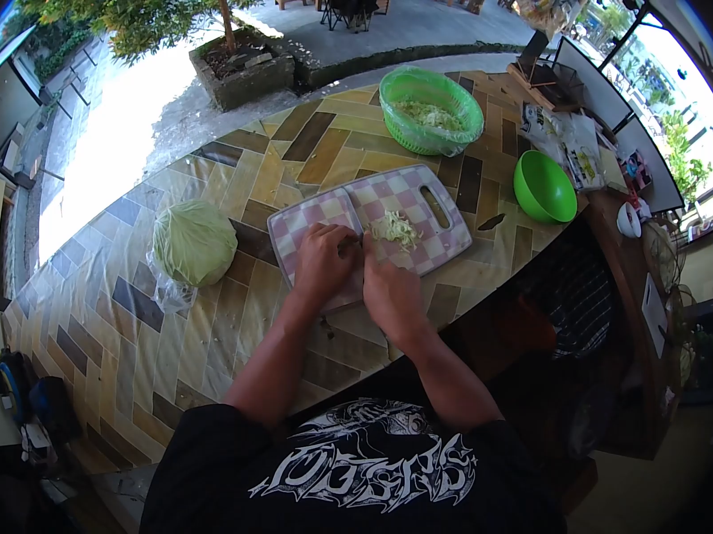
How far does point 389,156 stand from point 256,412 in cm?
54.9

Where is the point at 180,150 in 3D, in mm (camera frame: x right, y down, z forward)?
(-1359, -900, 1662)

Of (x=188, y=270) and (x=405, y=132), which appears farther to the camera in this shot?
(x=405, y=132)

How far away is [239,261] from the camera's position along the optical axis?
46.5 cm

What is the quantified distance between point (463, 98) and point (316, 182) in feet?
1.297

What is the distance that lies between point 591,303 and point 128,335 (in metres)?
1.351

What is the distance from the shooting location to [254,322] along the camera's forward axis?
43.8cm

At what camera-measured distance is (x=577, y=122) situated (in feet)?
2.314

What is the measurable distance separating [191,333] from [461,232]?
1.791 feet

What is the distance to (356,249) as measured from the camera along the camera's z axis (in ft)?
1.516

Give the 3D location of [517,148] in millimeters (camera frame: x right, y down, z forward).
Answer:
(471, -339, 643)

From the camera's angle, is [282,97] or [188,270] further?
[282,97]

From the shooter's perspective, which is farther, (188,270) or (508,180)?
(508,180)

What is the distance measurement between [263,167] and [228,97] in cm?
173.6

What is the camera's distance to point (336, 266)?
0.422 meters

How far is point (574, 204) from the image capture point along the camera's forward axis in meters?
0.495

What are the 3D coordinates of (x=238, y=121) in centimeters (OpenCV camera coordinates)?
(-92.1, -114.3, 179.2)

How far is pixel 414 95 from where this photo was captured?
0.549 m

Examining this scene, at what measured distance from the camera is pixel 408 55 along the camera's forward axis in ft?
6.972

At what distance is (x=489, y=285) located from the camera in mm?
508

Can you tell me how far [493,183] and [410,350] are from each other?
462 mm

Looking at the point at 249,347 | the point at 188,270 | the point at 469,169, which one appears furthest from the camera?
the point at 469,169

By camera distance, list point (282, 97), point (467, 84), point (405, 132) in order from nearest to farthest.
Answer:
1. point (405, 132)
2. point (467, 84)
3. point (282, 97)
